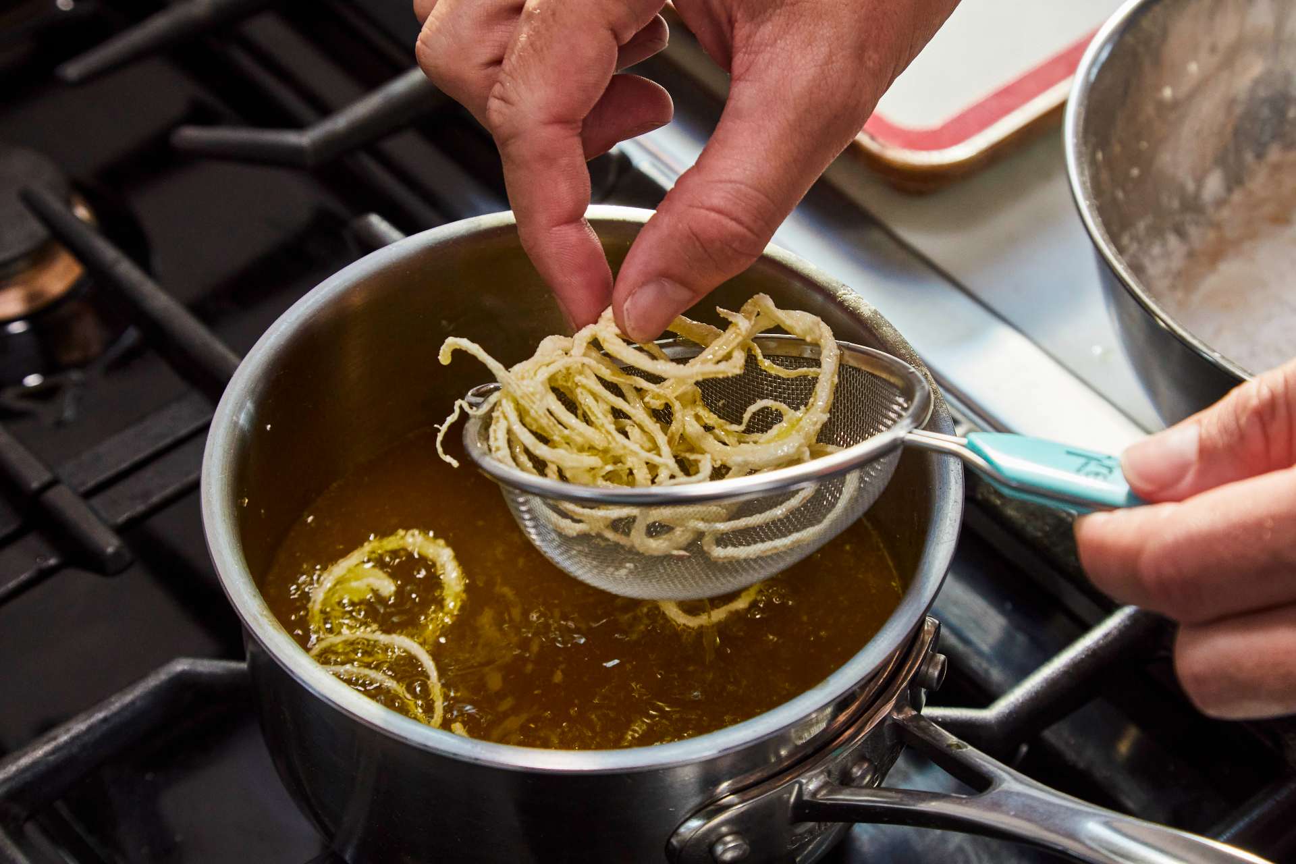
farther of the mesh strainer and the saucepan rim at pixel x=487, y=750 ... the mesh strainer
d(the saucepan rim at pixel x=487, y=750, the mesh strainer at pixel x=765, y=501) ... 108 millimeters
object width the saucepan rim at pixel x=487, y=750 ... 165 millimeters
